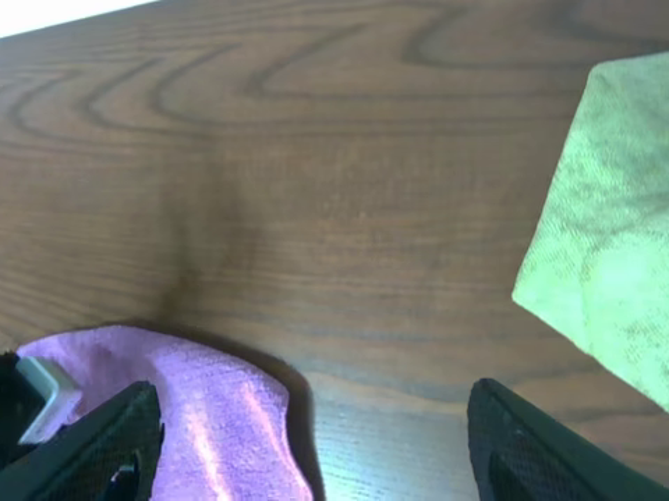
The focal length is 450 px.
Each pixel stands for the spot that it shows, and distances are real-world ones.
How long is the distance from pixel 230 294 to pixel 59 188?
23.6 centimetres

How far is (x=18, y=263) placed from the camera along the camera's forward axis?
444 millimetres

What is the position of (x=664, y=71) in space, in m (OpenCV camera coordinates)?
(0.177, -0.097, 0.252)

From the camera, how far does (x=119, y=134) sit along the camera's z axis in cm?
42.2

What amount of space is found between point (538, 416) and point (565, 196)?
0.727ft

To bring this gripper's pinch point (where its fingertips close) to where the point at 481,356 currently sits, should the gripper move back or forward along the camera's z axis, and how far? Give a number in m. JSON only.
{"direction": "forward", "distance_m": 0.190}

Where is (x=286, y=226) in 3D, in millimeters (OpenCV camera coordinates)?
(-37, -19, 345)

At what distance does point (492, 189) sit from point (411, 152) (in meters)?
0.061

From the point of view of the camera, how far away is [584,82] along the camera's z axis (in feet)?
0.949

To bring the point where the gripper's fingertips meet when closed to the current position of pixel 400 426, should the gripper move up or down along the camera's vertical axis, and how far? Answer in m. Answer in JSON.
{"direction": "down", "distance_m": 0.079}

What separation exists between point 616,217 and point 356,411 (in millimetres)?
194

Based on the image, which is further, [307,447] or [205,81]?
[205,81]

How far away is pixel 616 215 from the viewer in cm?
25.0

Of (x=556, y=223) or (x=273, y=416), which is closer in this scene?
(x=556, y=223)

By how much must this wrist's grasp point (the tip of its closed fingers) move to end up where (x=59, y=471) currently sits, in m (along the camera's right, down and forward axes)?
(-0.031, -0.005, -0.037)

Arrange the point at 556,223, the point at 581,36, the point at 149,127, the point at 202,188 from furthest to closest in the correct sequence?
1. the point at 149,127
2. the point at 202,188
3. the point at 581,36
4. the point at 556,223

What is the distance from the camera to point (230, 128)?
377 mm

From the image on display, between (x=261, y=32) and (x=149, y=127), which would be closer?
(x=261, y=32)

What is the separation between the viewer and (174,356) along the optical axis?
35.4 centimetres

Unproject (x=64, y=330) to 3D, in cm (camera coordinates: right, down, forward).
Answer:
(-25.3, 7.5, 40.7)

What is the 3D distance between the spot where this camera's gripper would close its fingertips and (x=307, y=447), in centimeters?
24.2

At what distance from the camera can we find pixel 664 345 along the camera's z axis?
0.234 m

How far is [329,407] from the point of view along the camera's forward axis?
0.312m

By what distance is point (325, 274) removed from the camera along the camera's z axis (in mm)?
328

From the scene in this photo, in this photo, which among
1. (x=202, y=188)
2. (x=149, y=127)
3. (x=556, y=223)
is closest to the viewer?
(x=556, y=223)

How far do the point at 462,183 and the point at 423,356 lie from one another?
117 millimetres

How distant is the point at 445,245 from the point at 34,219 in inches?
16.12
